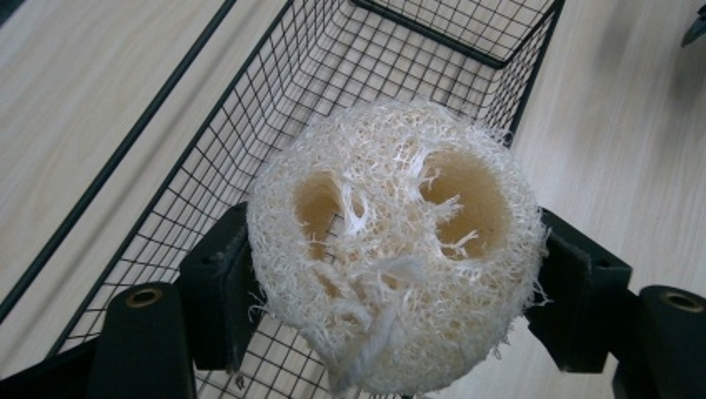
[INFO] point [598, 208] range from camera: 27.6 cm
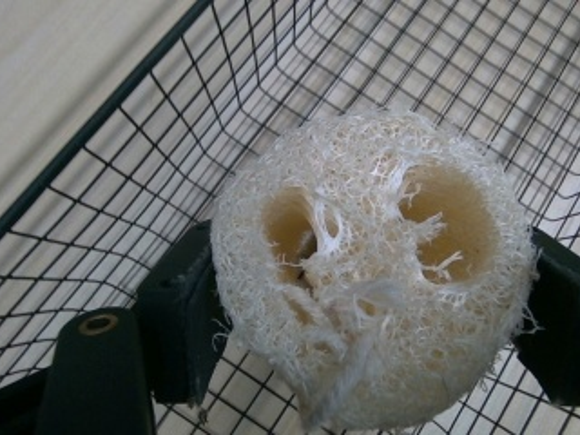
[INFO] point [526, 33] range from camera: 19.2 cm
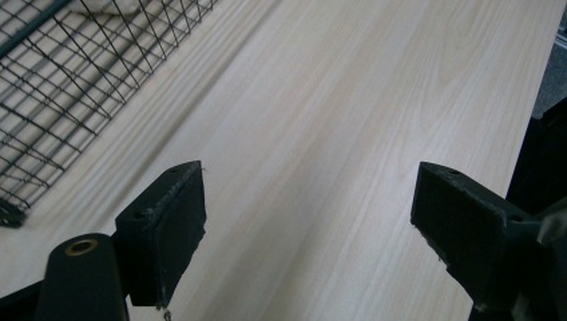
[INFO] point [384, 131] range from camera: 20.1 cm
